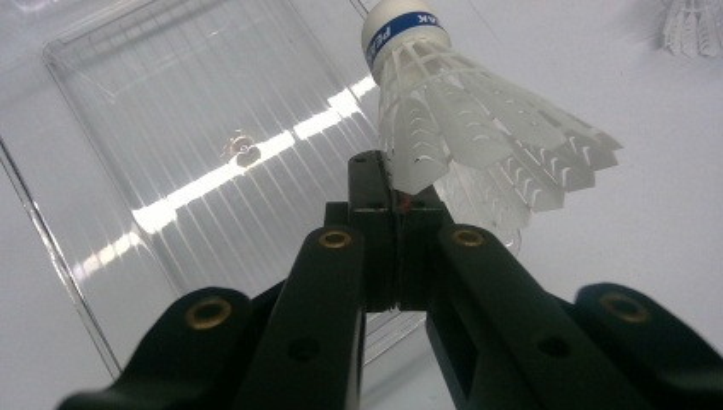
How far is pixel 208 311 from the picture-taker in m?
0.06

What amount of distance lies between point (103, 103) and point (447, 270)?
24.6 cm

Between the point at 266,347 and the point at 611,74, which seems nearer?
the point at 266,347

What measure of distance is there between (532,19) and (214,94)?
8.75 inches

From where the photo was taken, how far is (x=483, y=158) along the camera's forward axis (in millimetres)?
87

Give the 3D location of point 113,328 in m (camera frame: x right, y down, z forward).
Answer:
(-0.139, 0.069, 0.206)

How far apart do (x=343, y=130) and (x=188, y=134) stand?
9.6 centimetres

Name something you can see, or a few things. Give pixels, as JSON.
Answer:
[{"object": "shuttlecock", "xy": [464, 128]}, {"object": "clear tray", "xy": [154, 128]}]

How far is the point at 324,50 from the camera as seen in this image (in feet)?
0.80

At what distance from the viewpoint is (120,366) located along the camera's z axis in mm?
203

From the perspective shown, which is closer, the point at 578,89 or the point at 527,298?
the point at 527,298

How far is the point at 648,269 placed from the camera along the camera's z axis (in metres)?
0.23

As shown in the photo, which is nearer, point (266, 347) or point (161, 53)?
point (266, 347)

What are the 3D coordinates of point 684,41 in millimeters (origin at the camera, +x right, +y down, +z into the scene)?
(228, -116, 260)

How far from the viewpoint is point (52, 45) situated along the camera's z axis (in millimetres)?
232

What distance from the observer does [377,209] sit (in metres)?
0.09

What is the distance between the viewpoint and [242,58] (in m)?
0.24

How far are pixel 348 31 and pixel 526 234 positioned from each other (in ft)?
0.57
